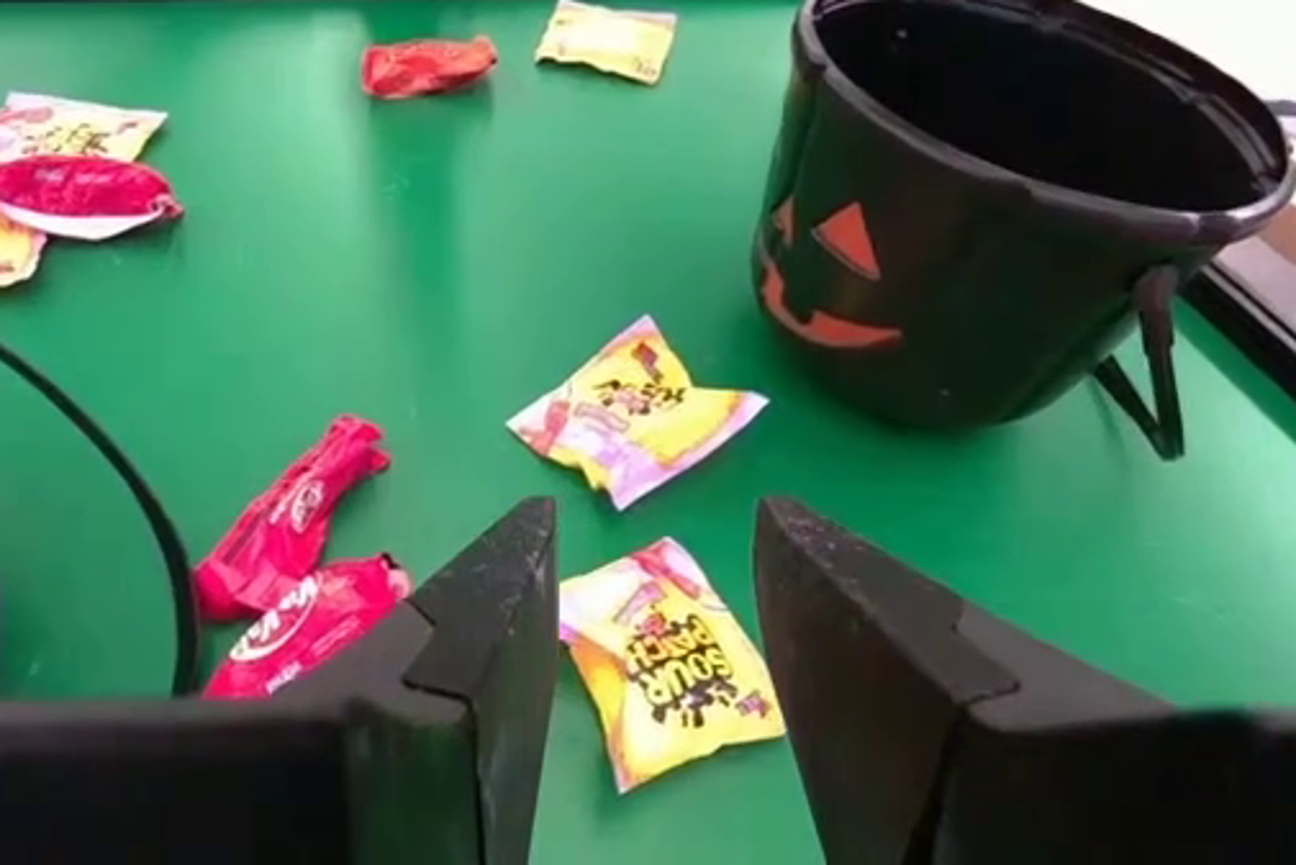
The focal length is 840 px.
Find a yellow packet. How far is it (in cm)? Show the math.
Location: (655, 660)
Edge pixels: (626, 554), (703, 758)
Size in pixels = √((703 − 626)² + (758 − 554)²) = 218 px
True size ≈ 7.2 cm
Depth = focal length × true size / size in pixels = 840 × 7.2 / 218 = 27.7 cm
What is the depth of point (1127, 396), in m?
0.382
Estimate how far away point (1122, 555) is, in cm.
33.1
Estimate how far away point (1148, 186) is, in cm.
34.7
